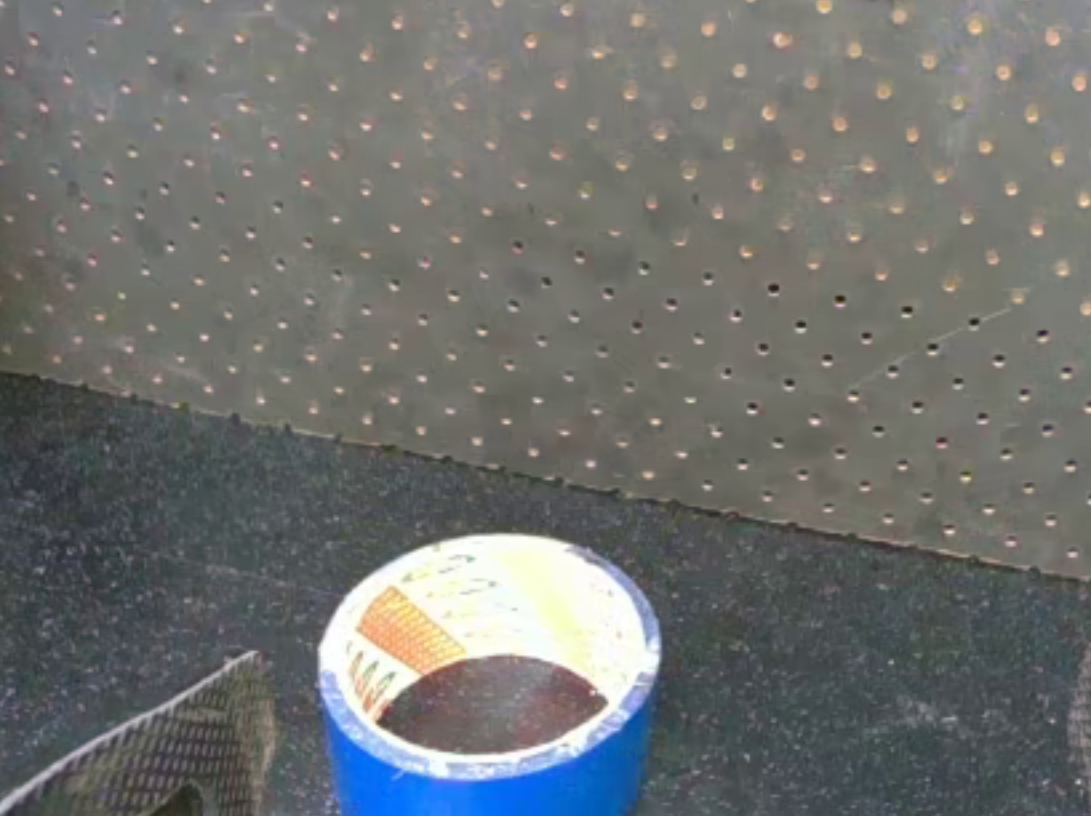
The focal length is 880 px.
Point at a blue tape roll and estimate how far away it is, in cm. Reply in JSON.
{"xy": [529, 806], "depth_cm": 20.8}
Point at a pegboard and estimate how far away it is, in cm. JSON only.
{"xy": [996, 262], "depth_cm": 31.9}
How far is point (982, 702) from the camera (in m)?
0.300
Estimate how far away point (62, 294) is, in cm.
39.4
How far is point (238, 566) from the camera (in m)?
0.322
